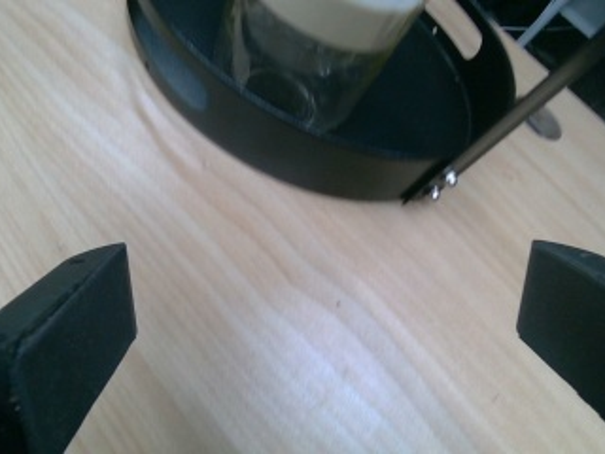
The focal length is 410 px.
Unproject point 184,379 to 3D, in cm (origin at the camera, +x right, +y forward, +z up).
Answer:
(-4.4, 15.2, -5.7)

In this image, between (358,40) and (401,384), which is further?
(401,384)

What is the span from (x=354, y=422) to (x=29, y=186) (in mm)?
165

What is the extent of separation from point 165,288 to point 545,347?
0.434 feet

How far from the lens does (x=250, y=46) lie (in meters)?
0.184

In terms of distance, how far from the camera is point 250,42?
0.601ft

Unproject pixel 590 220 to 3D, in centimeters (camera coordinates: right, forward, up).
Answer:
(21.3, 31.1, 0.5)

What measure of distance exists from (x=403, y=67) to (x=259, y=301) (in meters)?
0.224

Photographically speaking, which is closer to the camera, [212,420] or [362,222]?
[212,420]

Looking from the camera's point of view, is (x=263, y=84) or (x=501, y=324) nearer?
(x=263, y=84)

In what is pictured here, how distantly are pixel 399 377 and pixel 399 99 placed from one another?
7.45 inches

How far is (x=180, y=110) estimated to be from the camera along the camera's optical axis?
20.8cm

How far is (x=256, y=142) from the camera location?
195 millimetres

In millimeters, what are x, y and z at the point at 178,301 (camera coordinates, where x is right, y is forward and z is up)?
(-50, 164, -30)

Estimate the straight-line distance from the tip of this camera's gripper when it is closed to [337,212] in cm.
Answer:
10.9

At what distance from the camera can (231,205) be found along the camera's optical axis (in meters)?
0.196

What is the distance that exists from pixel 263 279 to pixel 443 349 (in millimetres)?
96

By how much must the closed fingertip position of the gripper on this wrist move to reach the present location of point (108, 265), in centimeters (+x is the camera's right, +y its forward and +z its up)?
(-4.0, -3.8, -0.1)

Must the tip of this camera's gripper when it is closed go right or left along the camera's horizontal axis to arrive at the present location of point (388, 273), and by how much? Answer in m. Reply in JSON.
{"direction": "right", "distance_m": 0.040}

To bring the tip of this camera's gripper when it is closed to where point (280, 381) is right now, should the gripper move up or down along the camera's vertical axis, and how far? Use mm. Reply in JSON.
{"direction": "down", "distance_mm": 56}

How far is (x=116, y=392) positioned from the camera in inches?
5.55

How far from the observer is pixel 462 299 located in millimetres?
224

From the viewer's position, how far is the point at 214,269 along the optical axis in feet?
0.581

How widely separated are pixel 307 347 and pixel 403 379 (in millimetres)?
48

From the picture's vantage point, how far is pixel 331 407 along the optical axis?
0.168m

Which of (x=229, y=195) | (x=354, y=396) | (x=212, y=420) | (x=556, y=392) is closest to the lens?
(x=212, y=420)

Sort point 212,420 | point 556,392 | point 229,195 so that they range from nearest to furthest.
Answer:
point 212,420 < point 229,195 < point 556,392
